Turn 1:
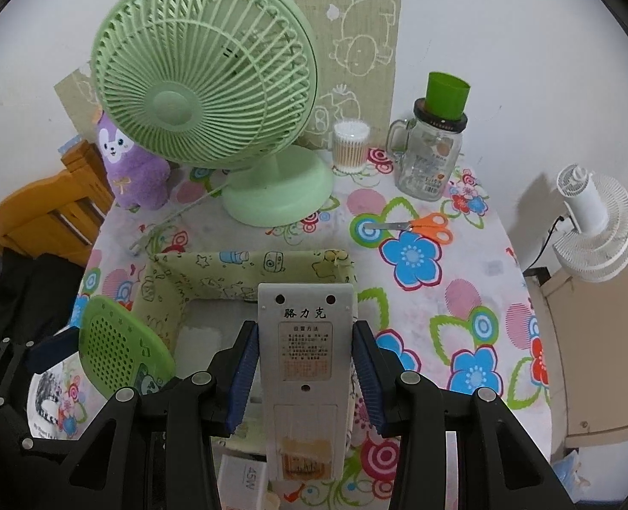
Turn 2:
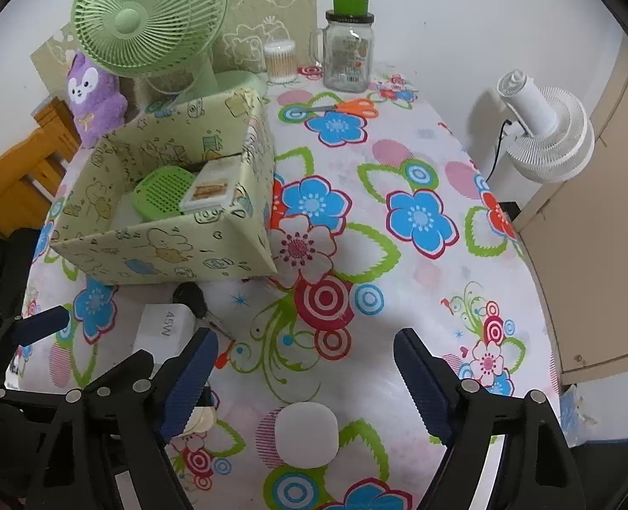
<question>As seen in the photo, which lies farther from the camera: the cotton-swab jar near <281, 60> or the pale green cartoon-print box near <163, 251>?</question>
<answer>The cotton-swab jar</answer>
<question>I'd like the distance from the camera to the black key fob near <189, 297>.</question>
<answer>218 mm</answer>
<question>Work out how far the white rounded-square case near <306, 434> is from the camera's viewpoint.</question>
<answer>158 mm</answer>
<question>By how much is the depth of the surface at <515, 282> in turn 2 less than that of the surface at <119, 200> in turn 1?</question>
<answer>152 mm</answer>
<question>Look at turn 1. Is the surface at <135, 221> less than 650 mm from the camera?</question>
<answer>Yes</answer>
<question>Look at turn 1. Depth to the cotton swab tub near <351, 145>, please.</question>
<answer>359 mm</answer>
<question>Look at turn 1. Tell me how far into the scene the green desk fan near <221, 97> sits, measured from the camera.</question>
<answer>156 mm</answer>
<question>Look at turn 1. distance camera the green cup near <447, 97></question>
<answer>234 mm</answer>
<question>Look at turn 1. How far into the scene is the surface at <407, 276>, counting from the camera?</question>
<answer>305 mm</answer>
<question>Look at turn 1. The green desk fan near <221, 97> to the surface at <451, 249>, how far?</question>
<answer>320 mm</answer>
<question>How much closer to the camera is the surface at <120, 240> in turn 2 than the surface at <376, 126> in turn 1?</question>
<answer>268 mm</answer>
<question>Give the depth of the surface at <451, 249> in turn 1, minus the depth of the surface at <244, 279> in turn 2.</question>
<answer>94 mm</answer>
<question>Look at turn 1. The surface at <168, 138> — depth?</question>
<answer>191 mm</answer>
